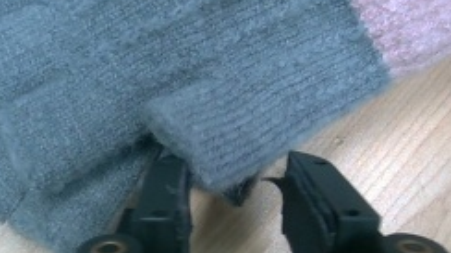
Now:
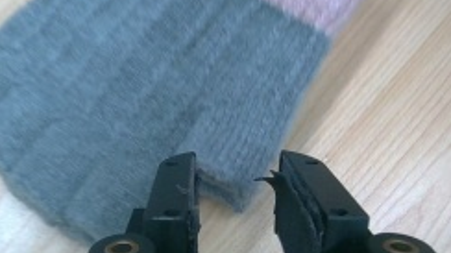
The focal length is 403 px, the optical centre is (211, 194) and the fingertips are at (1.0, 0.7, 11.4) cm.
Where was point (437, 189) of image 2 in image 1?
out of view
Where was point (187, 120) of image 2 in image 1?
[183, 81]
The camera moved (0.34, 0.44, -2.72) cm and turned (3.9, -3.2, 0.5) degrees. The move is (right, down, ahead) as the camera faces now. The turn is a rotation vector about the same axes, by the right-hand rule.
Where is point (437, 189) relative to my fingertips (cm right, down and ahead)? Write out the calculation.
Same point in image 1: out of view, so can't triangulate
Depth: about 15.3 cm
Right of the camera = (x - centre x) * depth / focal length = (437 - 211) * 15.3 / 403 = 8.6 cm
Down from the camera = (y - centre y) * depth / focal length = (189 - 194) * 15.3 / 403 = -0.2 cm
From the fingertips = (right, down, depth) - fingertips = (8.6, -0.2, 15.3) - (1.0, 0.7, 11.4) = (7.6, -0.9, 3.9) cm
Is that point where the fingertips would close? no
